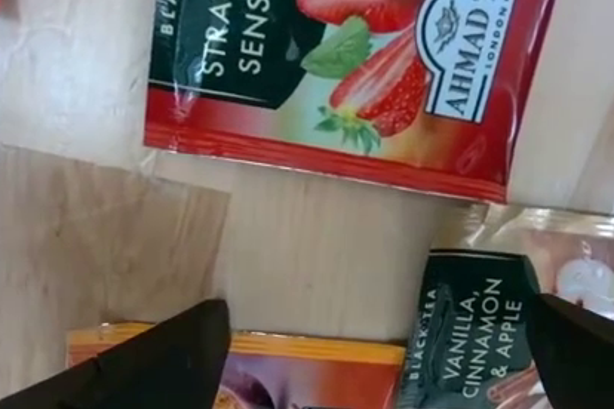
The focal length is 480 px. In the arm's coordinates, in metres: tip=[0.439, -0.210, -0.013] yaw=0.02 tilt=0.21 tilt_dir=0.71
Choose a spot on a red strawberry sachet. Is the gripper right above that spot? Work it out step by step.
Red strawberry sachet: pixel (344, 70)
Going straight down, the gripper lands at: (380, 319)
Gap right in the image ~ -0.011 m
Gap up in the image ~ 0.051 m
Image right, in the arm's axes = (cos(yaw), sin(yaw)) = (cos(0.02), sin(0.02)) = (1.000, 0.020)
Image up, in the arm's axes = (-sin(yaw), cos(yaw)) = (-0.020, 1.000)
Move = gap right * image right + gap up * image up = -0.011 * (1.000, 0.020) + 0.051 * (-0.020, 1.000) = (-0.012, 0.051) m
New position = tip + move = (0.439, -0.210) + (-0.012, 0.051) = (0.427, -0.159) m
Distance to move = sqrt((-0.012)**2 + 0.051**2) = 0.052 m
Lined up (within 0.02 m)? 0.052 >= 0.02, so no
